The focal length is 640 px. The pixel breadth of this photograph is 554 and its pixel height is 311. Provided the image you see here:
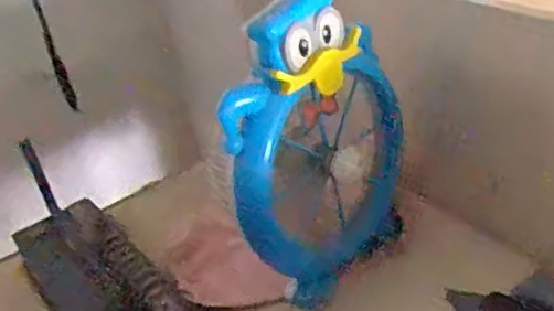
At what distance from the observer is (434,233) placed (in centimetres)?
71.0

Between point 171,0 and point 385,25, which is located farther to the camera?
point 171,0

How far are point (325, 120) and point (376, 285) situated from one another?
0.634ft

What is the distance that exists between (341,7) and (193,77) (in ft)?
1.628

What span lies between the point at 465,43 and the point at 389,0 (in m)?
0.149

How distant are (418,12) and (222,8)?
0.425 metres

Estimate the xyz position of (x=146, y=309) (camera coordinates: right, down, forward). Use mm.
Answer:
(-119, 140, 597)

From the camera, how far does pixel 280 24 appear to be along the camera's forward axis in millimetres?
560

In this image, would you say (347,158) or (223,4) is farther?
(223,4)

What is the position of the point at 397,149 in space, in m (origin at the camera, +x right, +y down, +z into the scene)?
(0.132, -0.007, 0.695)

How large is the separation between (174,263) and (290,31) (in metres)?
0.303

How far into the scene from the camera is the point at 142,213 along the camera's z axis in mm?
873

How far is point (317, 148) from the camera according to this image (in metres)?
0.653

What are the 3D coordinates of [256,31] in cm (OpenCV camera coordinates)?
(-1.7, -10.7, 55.5)

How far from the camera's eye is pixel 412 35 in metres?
0.886

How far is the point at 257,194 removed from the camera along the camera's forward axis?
1.974 ft

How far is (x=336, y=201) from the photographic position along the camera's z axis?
0.681m

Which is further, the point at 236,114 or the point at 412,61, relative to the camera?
the point at 412,61

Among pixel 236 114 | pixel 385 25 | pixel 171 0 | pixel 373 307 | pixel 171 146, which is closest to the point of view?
pixel 236 114

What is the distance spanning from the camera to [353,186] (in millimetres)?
687

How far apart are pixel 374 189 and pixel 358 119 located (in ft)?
0.265

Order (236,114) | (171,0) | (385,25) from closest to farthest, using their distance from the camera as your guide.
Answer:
(236,114) → (385,25) → (171,0)

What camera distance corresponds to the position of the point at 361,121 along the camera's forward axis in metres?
0.679
